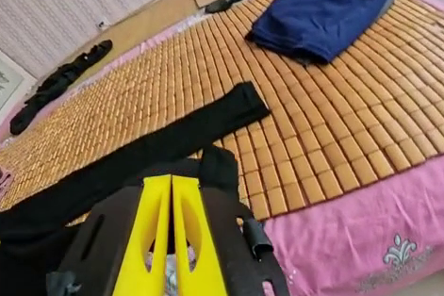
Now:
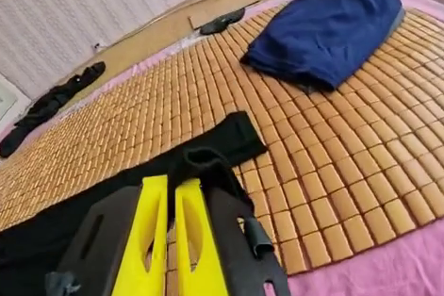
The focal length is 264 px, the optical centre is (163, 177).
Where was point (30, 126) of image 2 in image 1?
[41, 103]
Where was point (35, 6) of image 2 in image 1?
out of view
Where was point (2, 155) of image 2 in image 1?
[13, 132]
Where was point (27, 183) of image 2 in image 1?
[45, 154]
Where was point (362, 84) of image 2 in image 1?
[352, 58]
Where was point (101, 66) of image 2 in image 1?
[108, 44]
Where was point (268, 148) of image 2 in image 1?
[271, 112]
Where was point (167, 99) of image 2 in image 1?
[178, 73]
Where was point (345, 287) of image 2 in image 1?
[337, 218]
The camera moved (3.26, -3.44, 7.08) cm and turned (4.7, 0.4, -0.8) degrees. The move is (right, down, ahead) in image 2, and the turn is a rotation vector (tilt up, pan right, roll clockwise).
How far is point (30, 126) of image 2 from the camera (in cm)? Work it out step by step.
In image 1: (41, 103)
Lens distortion: too large to triangulate
Estimated depth ≈ 144.1 cm
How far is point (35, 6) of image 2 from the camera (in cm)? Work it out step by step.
In image 1: out of view, so can't triangulate
Estimated depth ≈ 178.2 cm
